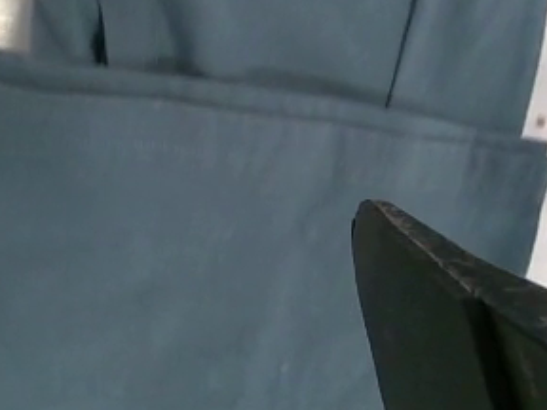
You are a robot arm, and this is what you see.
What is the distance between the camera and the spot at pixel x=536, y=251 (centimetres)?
39.2 centimeters.
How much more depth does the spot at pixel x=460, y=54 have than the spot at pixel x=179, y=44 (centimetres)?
7.5 centimeters.
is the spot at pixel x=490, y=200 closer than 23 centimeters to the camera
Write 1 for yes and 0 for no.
0
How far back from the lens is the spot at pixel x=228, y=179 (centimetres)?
27.6 centimeters.
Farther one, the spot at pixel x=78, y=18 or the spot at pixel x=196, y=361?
The spot at pixel x=196, y=361.
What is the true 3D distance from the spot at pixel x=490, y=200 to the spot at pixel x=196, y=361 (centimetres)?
15.8 centimeters.
